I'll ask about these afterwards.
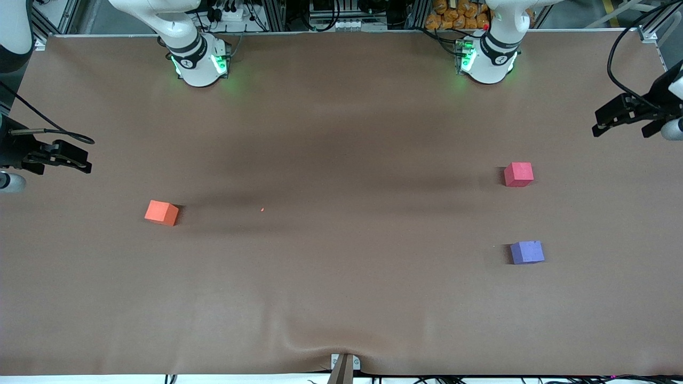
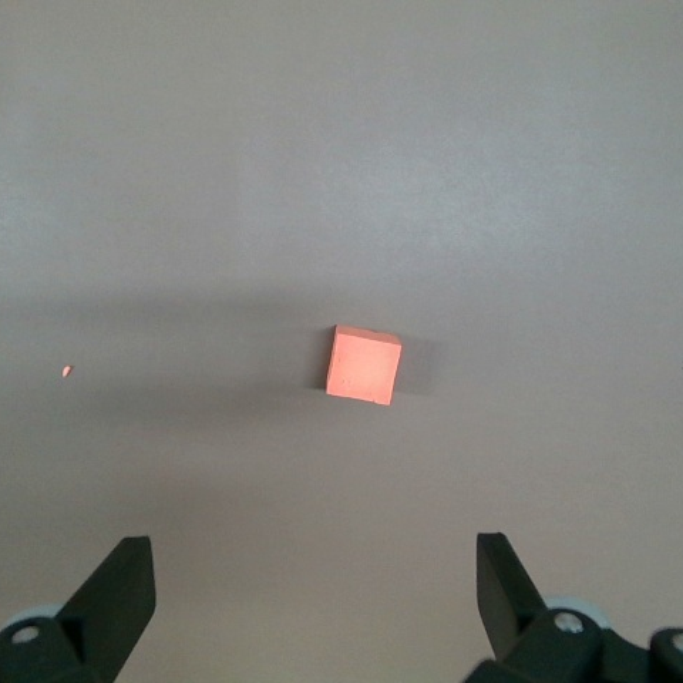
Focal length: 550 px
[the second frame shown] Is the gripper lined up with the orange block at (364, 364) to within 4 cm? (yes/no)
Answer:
Yes
